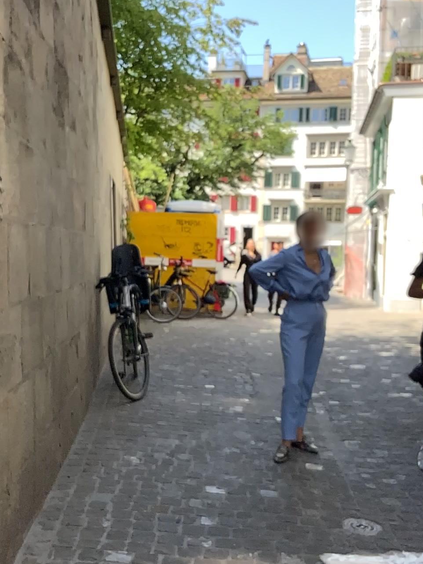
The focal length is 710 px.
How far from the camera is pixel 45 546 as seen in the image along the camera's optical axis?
2981 mm

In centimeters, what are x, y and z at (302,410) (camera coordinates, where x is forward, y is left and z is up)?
(468, -59, -84)

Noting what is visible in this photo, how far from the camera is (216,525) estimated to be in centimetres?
332

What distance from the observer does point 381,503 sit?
12.4ft

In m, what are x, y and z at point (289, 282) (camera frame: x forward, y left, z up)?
(4.56, -0.50, 0.00)

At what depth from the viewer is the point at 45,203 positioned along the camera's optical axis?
3.60 m

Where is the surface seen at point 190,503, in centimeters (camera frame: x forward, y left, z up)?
(358, 10, -110)

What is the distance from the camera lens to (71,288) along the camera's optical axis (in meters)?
4.57

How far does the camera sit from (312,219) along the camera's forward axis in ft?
15.6

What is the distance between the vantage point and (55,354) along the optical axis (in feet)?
12.8

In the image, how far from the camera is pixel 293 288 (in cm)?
456

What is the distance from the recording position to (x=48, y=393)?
3.73 meters
